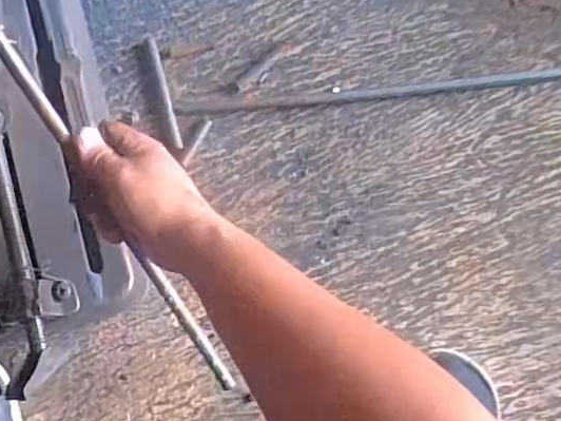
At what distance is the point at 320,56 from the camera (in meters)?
0.702

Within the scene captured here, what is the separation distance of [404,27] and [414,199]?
18.7 cm

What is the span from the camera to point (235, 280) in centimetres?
39.3

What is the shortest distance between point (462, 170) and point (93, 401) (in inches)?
17.66

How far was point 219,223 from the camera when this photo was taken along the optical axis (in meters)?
0.419

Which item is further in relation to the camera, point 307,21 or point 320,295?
point 307,21

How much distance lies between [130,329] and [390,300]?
26.9 centimetres

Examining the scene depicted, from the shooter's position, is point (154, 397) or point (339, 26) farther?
point (339, 26)

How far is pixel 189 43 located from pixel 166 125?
94 mm

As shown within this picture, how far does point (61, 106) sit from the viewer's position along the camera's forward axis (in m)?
0.598

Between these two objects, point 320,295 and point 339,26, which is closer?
point 320,295

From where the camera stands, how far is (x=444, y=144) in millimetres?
694

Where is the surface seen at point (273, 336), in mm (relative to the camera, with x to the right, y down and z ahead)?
(-5, 74, 368)

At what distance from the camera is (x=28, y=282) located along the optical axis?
51.8 centimetres

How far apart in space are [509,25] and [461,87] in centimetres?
8.3

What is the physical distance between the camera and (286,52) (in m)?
0.701

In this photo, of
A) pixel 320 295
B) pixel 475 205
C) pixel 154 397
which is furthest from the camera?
pixel 475 205

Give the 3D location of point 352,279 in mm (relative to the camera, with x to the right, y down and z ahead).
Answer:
(72, 72, 663)

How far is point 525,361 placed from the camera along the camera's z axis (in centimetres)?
66.0

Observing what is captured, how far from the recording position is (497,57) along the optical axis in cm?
71.8

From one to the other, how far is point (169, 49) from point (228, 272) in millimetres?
368

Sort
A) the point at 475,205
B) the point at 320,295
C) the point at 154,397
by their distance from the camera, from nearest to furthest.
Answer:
the point at 320,295 < the point at 154,397 < the point at 475,205

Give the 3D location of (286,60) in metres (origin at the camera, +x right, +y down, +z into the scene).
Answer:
(0.003, -0.158, 0.699)
